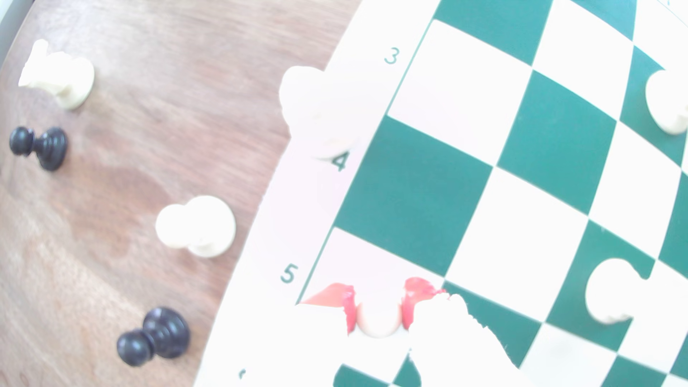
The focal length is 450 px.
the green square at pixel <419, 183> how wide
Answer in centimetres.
around 3.6 centimetres

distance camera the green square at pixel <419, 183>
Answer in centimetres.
around 12.9 centimetres

